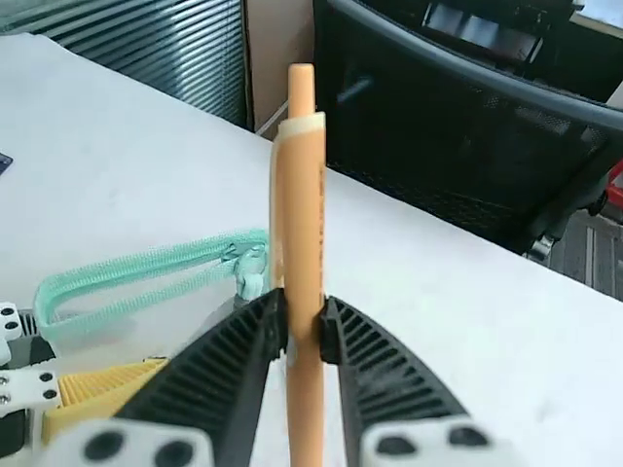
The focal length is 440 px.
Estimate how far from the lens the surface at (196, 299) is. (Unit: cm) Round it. Around 46 centimeters.
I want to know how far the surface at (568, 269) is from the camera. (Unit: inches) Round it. About 65 inches from the camera.
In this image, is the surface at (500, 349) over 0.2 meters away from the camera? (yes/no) Yes
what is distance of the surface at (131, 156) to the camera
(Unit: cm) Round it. Close to 58 centimeters.
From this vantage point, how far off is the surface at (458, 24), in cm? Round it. Depth: 129 centimeters.
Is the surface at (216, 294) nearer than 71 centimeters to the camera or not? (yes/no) Yes
